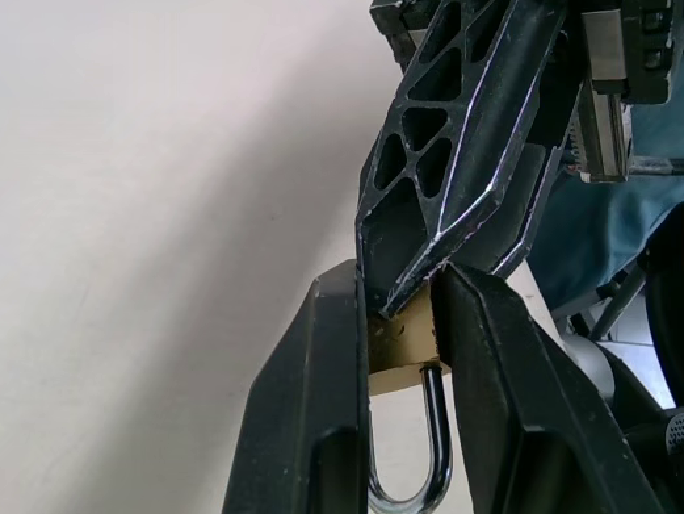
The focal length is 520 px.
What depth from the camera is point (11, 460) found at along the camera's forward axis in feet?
0.578

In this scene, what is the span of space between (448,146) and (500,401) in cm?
4.7

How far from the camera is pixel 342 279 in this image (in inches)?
3.36

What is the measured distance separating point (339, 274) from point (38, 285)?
0.575 ft

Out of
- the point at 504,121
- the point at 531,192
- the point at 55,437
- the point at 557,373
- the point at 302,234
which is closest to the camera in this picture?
the point at 557,373

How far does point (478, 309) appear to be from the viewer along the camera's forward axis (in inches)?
3.04

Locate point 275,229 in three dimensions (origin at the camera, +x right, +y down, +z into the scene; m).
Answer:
(-0.034, -0.014, 0.267)

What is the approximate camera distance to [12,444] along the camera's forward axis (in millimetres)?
179

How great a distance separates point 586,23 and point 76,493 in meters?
0.203

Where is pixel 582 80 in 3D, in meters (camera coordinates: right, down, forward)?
(0.054, -0.040, 0.114)

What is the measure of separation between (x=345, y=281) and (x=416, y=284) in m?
0.014

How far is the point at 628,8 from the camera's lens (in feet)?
0.312

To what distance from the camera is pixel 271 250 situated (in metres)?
0.258

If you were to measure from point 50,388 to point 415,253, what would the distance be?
16.4 cm

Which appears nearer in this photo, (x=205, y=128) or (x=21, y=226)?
(x=21, y=226)

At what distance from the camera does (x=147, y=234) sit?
242 mm

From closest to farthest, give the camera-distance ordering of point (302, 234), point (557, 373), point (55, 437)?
point (557, 373) < point (55, 437) < point (302, 234)

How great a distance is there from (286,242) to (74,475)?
134mm

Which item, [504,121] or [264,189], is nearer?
[504,121]

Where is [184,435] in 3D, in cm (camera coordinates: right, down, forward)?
(-5.9, 6.8, 19.8)

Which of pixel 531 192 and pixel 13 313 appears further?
pixel 13 313

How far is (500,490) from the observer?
0.065 metres

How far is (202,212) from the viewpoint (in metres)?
0.259
